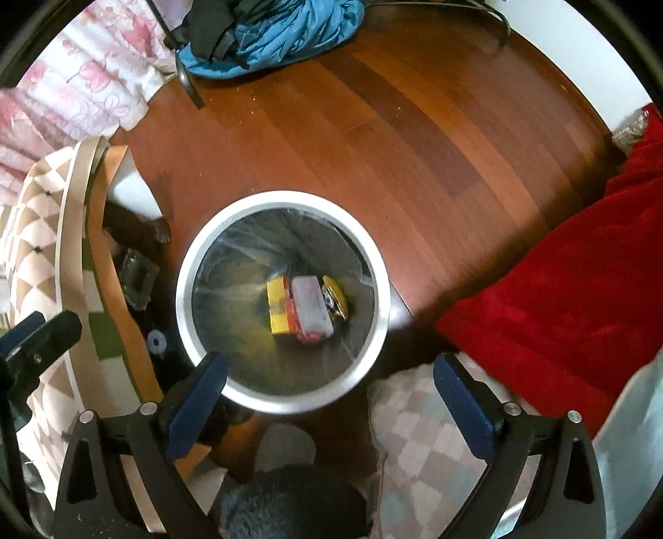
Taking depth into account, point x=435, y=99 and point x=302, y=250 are 0.595 m apart.
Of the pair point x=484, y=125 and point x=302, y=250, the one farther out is point x=484, y=125.
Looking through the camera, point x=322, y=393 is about 0.249 m away.
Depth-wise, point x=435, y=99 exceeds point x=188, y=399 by 0.469 m.
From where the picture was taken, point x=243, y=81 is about 0.598 m away.
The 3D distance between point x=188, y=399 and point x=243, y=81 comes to 0.887 m.
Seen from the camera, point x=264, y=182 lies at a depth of 0.557 m.
